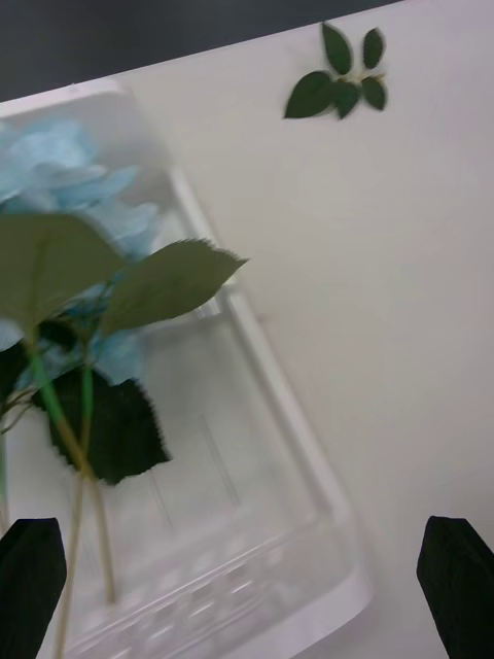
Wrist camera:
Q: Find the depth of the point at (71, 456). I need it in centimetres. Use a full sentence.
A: The distance from the camera to the point at (71, 456) is 25.6 centimetres.
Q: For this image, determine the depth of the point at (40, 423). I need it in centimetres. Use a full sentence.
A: The depth of the point at (40, 423) is 31.5 centimetres.
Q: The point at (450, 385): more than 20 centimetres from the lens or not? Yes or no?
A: yes
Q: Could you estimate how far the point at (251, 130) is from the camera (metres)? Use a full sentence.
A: The point at (251, 130) has a depth from the camera of 0.442 metres.
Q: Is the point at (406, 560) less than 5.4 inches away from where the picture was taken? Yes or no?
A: no
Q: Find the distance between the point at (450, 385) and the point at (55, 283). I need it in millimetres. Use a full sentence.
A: Measured in 3D, the distance from the point at (450, 385) to the point at (55, 283) is 328 millimetres.
